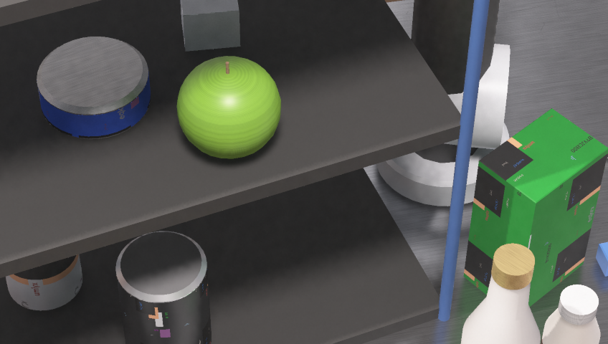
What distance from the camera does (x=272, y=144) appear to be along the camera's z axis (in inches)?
46.68

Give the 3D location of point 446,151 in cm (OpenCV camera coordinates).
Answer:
(13.2, -1.9, 145.0)

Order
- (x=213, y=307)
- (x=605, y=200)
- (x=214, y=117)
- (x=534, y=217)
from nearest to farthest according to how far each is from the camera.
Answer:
(x=214, y=117) < (x=534, y=217) < (x=213, y=307) < (x=605, y=200)

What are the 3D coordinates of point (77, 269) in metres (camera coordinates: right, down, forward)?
(-0.197, 0.085, 1.360)

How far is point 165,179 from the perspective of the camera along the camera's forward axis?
45.70 inches

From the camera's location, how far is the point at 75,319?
4.468 feet

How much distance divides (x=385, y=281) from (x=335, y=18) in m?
0.254

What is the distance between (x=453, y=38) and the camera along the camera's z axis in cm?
135.0

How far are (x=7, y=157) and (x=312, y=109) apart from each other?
23.6cm

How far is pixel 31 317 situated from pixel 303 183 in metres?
0.326

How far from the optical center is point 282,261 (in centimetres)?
140.7

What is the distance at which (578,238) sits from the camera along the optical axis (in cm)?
137.9

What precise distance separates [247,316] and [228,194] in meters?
0.241

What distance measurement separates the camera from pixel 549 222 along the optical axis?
51.63 inches

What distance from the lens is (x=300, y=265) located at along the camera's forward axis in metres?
1.404

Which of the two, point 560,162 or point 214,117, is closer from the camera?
point 214,117

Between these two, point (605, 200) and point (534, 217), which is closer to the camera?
point (534, 217)
